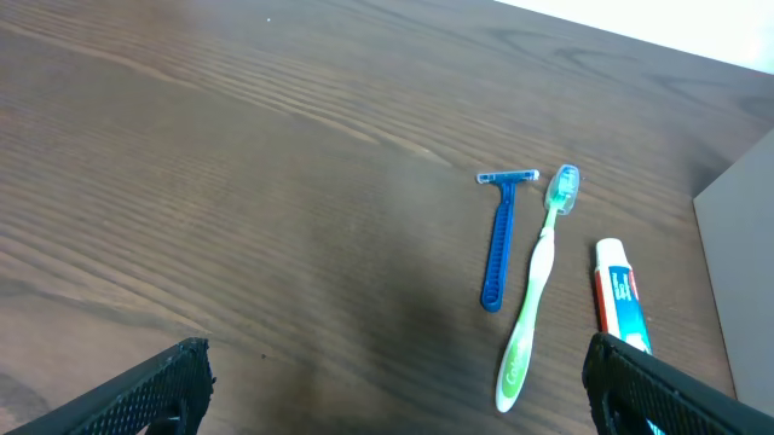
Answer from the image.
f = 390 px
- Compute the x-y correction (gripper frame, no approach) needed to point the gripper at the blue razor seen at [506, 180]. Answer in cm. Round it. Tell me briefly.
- Go 9 cm right and 3 cm down.
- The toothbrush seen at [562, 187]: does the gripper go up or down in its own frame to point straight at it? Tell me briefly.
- You'd move down.
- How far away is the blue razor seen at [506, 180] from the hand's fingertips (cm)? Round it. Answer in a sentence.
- Distance from the claw tips to the blue razor seen at [506, 180] is estimated at 23 cm.
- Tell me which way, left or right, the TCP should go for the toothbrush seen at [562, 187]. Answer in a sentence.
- Measured against the claw, the toothbrush seen at [562, 187] lies right.
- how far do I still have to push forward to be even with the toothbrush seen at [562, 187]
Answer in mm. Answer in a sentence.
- Only counting the approach direction, the toothbrush seen at [562, 187] is forward of the fingertip plane by 195 mm.
